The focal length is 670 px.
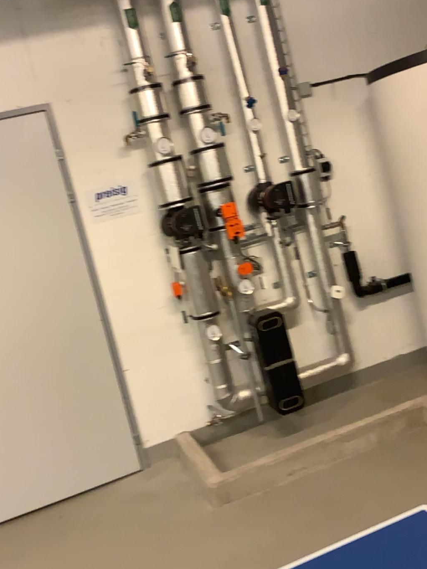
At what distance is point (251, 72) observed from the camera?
4115 mm

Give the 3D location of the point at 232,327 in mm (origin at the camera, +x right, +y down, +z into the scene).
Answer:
(121, 262, 4179)

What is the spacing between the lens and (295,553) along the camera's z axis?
2910 millimetres

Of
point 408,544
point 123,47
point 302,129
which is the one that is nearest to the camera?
point 408,544

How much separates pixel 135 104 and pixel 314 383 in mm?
2152

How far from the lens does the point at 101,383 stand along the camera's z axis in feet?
13.2

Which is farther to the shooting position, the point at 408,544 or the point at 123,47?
the point at 123,47

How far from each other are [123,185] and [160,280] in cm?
61

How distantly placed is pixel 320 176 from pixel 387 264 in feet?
2.60

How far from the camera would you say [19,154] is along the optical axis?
12.4 ft

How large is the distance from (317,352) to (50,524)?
1.91 metres

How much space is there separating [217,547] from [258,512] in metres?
0.29

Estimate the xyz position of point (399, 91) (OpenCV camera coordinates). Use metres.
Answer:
(1.01, -1.05, 3.56)

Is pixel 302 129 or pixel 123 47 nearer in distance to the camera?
pixel 123 47

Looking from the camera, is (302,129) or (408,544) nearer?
(408,544)

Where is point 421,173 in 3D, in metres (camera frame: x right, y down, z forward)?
(1.13, -0.61, 3.61)

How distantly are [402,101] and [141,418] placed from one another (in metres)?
2.38

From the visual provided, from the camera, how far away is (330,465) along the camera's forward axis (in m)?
3.53

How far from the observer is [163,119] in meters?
3.89

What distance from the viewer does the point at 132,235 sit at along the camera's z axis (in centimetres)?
401

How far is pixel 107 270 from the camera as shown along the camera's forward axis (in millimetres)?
3972

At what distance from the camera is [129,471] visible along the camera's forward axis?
13.4 ft

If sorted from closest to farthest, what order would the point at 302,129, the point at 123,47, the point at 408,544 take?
1. the point at 408,544
2. the point at 123,47
3. the point at 302,129
